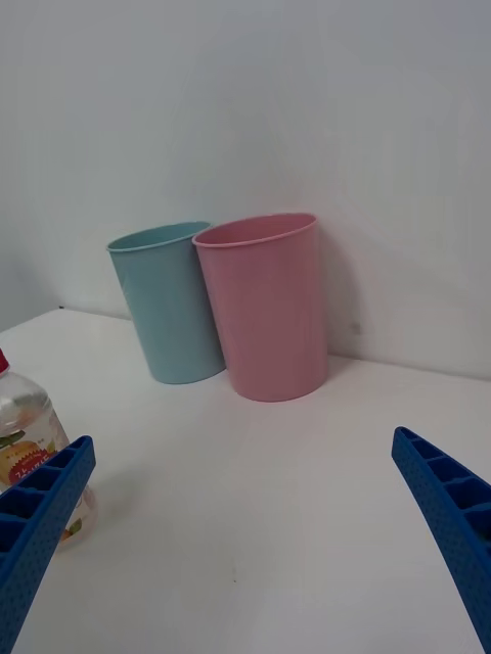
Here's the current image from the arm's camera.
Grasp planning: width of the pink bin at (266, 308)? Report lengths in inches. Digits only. 5.7
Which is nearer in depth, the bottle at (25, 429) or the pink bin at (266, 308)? bottle
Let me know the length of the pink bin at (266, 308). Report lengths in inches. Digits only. 10.5
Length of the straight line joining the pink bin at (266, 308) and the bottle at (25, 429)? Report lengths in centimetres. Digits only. 28.3
